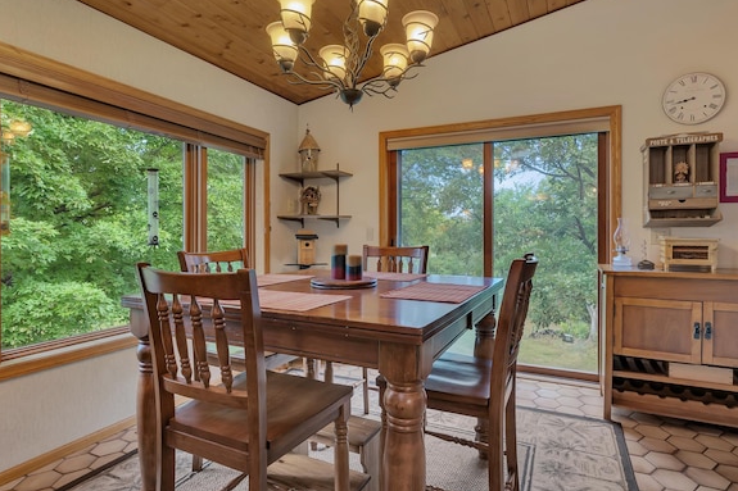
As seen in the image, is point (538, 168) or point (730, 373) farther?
point (538, 168)

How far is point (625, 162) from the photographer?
2.76m

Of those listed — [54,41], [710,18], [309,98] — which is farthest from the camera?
[309,98]

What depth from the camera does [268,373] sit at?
1.53 metres

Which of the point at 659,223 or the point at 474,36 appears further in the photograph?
the point at 474,36

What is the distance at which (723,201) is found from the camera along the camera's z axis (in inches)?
99.7

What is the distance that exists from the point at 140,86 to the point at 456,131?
2171mm

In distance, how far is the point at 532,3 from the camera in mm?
2751

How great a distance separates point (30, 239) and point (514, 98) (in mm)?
3090

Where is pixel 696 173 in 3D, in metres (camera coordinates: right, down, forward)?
(1.92, -0.42, 2.44)

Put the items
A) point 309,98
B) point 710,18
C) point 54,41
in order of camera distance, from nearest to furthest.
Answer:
1. point 54,41
2. point 710,18
3. point 309,98

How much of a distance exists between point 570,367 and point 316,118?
9.58ft

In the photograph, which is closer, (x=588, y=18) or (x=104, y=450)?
(x=104, y=450)

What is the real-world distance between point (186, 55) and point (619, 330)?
3152 millimetres

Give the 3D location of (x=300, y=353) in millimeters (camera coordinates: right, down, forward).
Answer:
(-206, 326, 1275)

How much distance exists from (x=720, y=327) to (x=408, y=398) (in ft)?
6.85

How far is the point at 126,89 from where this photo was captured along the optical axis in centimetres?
229

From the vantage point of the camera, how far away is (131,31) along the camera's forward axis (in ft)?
7.64

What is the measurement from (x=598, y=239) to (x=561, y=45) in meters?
1.40

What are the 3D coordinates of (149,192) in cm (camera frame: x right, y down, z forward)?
(-138, -33, 263)

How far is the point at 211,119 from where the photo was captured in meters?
2.85

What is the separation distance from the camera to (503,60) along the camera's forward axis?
3074 millimetres

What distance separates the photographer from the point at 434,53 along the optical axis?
3.25 metres
